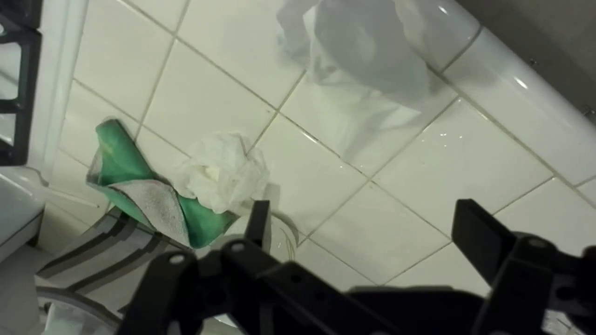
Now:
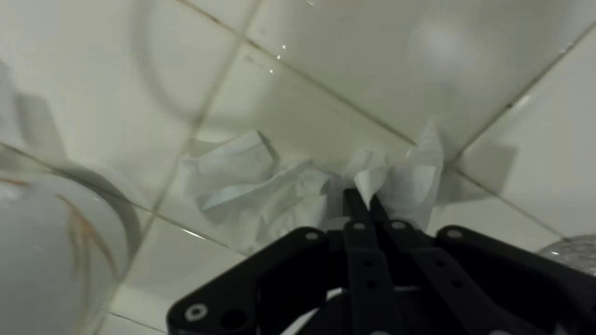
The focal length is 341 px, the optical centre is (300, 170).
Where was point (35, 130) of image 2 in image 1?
[269, 196]
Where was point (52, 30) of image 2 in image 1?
[295, 165]
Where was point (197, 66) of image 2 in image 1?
[350, 187]
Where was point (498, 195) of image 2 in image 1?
hidden
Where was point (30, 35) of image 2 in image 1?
[285, 165]
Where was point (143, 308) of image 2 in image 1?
hidden
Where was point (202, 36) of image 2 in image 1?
[356, 177]
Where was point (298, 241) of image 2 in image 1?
on the gripper
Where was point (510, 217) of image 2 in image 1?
hidden
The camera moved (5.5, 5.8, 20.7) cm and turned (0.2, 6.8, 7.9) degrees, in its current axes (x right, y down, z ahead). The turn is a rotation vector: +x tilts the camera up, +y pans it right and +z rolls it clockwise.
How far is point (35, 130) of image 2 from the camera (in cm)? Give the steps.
Match in image 1: (269, 196)
Lens distortion: small
Corrected for the turn = (269, 196) rotated by (-0.2, -6.8, -7.9) degrees = (232, 205)
Disparity in x = 232 - 35 = 197 px
Pixels from centre = 232 - 300 = -68 px
Depth = (focal length * move right - pixels from centre * move ahead) / disparity = (341 * 5.5 - (-68) * 20.7) / 197 = (1875.5 - (-1407.6)) / 197 = 3283.1 / 197 = 16.7 cm
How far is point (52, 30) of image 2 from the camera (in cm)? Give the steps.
Match in image 1: (295, 165)
Lens distortion: small
Corrected for the turn = (295, 165) rotated by (-0.2, -6.8, -7.9) degrees = (254, 170)
Disparity in x = 254 - 52 = 202 px
Pixels from centre = 254 - 300 = -46 px
Depth = (focal length * move right - pixels from centre * move ahead) / disparity = (341 * 5.5 - (-46) * 20.7) / 202 = (1875.5 - (-952.2)) / 202 = 2827.7 / 202 = 14.0 cm
